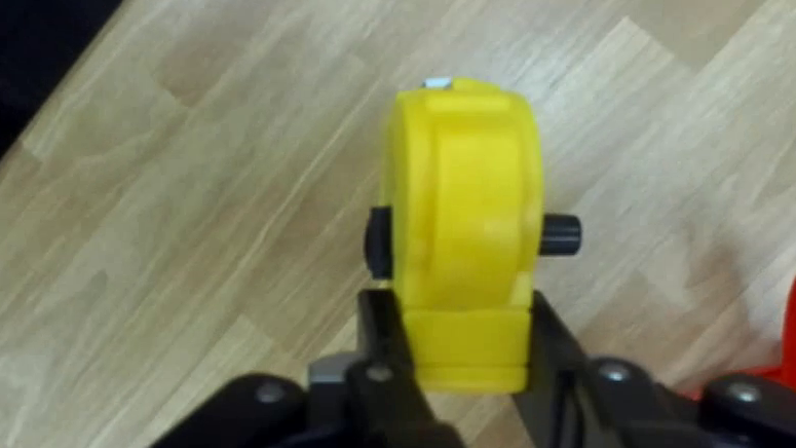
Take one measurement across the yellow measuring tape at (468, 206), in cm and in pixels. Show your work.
True span ~ 6.3 cm
Opposite edges: (447, 392), (500, 90)
Span in the image = sqrt((500 - 447)**2 + (392 - 90)**2) = 307 px
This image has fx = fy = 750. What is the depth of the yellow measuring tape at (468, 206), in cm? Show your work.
Depth = focal length * true span / span in the image = 750 * 6.3 / 307 = 15.4 cm
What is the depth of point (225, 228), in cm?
24.4
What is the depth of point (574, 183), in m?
0.231
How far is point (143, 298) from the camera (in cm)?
25.0
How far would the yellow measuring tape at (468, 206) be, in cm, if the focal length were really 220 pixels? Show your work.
Depth = focal length * true span / span in the image = 220 * 6.3 / 307 = 4.5 cm
